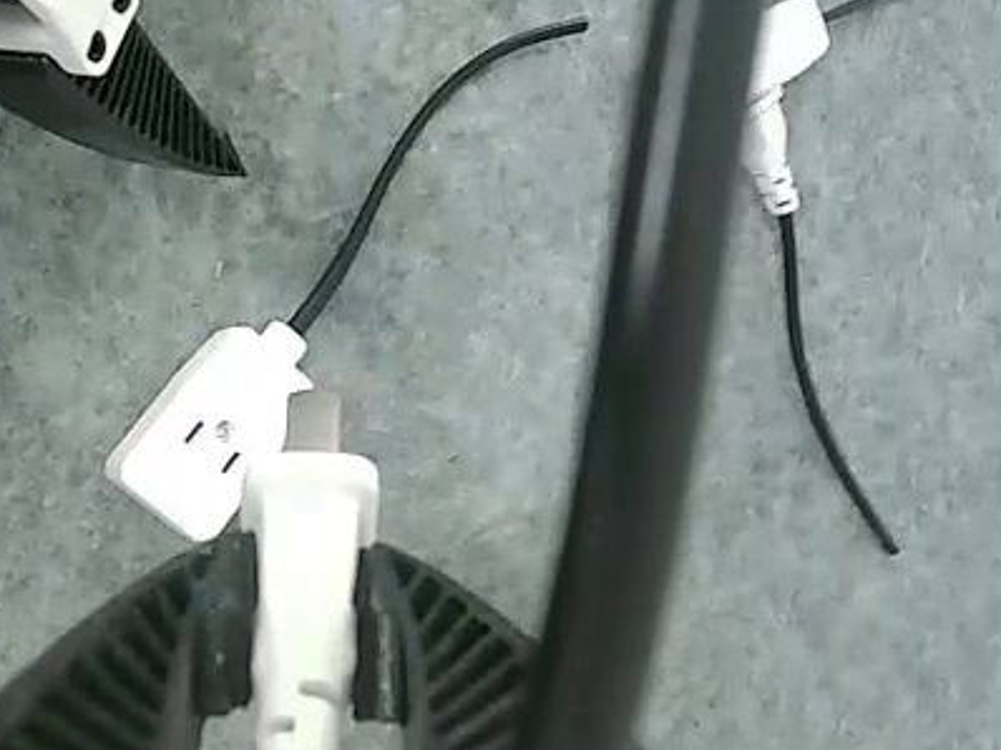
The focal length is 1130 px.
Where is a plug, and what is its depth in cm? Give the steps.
Location: (220, 416)
Edge pixels: (150, 511), (293, 332)
Size in pixels = √((293 − 150)² + (511 − 332)²) = 229 px
Actual size ≈ 5.7 cm
Depth = focal length × actual size ÷ size in pixels = 1130 × 5.7 ÷ 229 = 28.1 cm
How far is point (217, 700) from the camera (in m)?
0.120
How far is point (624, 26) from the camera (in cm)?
33.4
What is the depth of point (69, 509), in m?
0.278
